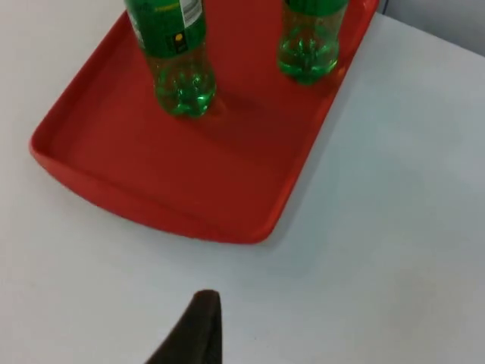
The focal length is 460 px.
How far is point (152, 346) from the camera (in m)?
0.379
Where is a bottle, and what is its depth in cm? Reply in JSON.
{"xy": [312, 22], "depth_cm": 41.0}
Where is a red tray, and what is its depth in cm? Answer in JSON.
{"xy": [213, 177], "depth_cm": 44.0}
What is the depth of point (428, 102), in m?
0.468
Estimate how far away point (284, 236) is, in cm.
41.4
